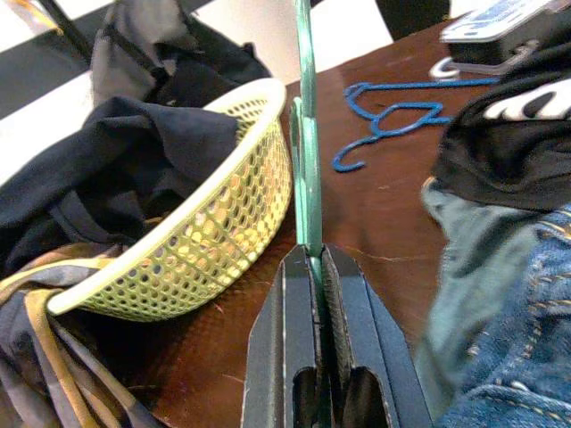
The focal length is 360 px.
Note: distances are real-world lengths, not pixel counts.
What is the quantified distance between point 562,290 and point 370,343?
10.7 cm

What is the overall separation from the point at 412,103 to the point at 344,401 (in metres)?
0.394

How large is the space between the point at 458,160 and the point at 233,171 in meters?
0.148

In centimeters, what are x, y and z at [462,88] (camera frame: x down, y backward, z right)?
(-12.9, -38.5, 19.3)

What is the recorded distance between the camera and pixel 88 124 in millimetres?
332

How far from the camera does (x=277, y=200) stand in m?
0.301

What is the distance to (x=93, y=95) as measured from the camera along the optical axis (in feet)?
2.387

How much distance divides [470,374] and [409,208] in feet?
0.512

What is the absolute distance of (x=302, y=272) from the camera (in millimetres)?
87

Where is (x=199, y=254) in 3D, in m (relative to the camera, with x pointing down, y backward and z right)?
(0.033, -0.257, -0.061)

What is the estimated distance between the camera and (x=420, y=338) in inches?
7.60

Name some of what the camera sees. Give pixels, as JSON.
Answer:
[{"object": "teal green hanger", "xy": [305, 160]}]

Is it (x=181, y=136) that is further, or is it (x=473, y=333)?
(x=181, y=136)

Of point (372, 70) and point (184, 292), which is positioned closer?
point (184, 292)

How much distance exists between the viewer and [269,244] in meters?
0.324

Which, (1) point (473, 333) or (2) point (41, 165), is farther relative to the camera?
(2) point (41, 165)

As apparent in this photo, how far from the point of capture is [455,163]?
9.31 inches

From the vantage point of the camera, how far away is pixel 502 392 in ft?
0.398
